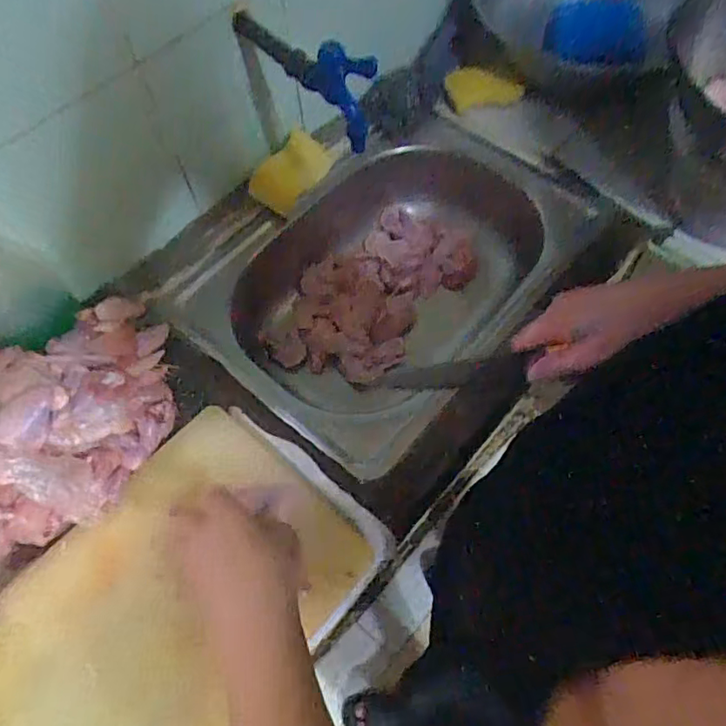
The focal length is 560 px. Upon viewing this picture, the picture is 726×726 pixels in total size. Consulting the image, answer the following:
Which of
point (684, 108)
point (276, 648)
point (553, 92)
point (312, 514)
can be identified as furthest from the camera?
point (553, 92)

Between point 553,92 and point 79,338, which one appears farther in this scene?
point 553,92

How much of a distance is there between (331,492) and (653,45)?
731 millimetres

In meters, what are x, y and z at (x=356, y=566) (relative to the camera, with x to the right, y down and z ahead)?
(-0.006, 0.198, 0.547)

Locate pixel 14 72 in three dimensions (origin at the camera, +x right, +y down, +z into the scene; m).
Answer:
(-0.321, -0.267, 0.517)

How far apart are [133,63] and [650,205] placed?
64.4 cm

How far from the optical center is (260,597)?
404mm

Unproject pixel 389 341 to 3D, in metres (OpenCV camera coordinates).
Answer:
(0.039, -0.032, 0.834)

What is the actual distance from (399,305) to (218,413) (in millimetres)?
347

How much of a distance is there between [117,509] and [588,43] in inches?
34.34

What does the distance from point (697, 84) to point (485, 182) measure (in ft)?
1.02

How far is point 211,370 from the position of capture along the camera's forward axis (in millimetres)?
662

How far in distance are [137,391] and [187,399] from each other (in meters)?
0.05

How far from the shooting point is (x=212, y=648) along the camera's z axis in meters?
0.40

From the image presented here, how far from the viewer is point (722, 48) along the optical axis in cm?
65.5

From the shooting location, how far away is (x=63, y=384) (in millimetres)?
580

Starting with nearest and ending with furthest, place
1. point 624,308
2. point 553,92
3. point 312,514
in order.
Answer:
1. point 624,308
2. point 312,514
3. point 553,92

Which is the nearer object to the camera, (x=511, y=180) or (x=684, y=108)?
(x=684, y=108)

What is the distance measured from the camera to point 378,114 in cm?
93.9

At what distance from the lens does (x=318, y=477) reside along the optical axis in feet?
1.98

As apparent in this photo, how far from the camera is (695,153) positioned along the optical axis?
703mm

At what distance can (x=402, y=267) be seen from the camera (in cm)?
89.7

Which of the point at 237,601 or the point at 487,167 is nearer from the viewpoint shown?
the point at 237,601
